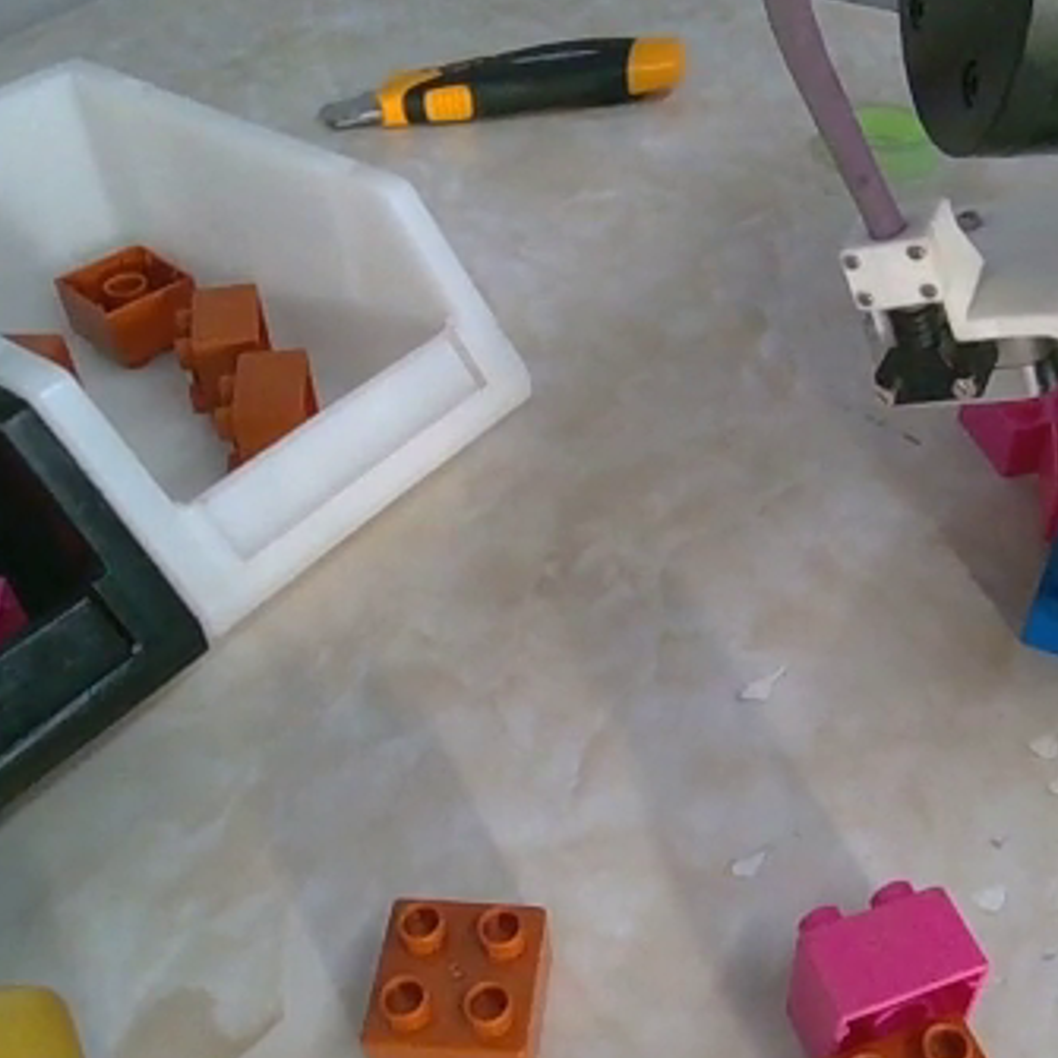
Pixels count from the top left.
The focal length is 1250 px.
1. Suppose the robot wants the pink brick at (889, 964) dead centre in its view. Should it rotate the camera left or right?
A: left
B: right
B
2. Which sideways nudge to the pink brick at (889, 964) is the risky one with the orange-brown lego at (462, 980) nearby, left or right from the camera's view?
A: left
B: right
A
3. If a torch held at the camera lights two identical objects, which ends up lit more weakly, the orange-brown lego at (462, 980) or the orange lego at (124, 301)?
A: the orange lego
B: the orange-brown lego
A
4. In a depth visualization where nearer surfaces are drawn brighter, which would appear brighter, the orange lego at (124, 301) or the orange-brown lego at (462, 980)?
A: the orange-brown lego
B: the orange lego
A
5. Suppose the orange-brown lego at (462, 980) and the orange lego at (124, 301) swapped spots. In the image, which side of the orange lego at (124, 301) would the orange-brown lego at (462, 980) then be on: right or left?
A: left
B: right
A
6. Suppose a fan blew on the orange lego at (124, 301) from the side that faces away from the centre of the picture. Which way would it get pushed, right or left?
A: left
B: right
B
